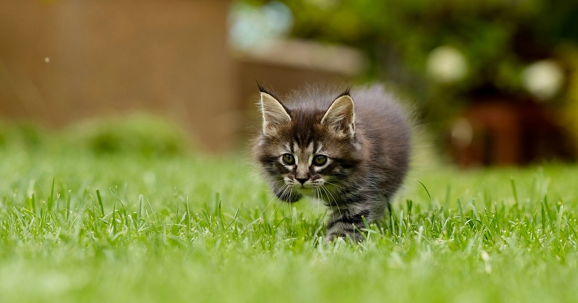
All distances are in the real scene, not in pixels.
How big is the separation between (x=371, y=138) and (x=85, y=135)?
23.0ft

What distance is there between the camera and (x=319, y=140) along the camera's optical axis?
3512mm

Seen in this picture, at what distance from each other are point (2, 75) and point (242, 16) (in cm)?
1035

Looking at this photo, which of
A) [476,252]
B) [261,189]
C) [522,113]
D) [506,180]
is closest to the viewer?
[476,252]

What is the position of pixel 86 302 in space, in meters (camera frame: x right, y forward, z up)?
(-0.66, 1.97, -0.50)

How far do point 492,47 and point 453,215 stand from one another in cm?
952

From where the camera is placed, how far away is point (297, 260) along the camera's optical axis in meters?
2.63

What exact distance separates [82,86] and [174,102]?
2131mm

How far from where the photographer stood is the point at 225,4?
1309 cm

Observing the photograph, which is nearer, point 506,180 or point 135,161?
point 506,180

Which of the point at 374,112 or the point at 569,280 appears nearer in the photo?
the point at 569,280

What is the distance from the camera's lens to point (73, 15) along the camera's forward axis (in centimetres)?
1058

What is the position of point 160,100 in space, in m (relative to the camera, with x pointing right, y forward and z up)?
(-2.58, 12.08, 1.03)

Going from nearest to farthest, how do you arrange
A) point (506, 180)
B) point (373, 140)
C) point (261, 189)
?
point (373, 140)
point (261, 189)
point (506, 180)

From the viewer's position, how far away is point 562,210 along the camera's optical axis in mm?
3477

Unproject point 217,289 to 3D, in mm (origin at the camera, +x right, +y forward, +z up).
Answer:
(-255, 2150, -491)

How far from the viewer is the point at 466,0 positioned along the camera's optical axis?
41.5 feet

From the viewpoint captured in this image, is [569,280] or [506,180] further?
[506,180]

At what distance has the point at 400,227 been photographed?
10.8ft

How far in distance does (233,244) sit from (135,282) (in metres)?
0.85

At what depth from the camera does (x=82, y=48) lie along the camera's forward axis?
10.7 meters

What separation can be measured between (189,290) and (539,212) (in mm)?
2861

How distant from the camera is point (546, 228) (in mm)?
3467
